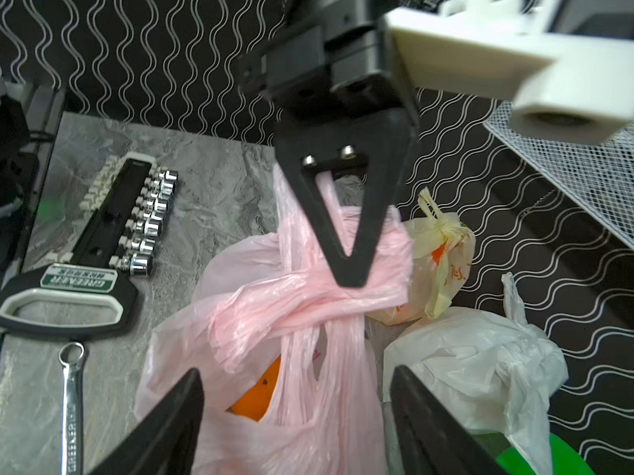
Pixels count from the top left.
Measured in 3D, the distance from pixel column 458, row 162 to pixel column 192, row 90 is 25.2 inches.
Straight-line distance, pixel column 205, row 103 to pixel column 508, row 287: 29.5 inches.
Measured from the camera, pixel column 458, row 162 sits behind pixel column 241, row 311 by 20.0 inches.
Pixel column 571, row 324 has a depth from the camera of 19.5 inches.
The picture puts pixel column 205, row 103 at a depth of 24.9 inches.
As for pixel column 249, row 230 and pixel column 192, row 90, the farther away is pixel column 192, row 90.
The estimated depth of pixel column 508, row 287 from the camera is 20.5 inches.
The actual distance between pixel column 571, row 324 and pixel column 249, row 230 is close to 23.1 inches.
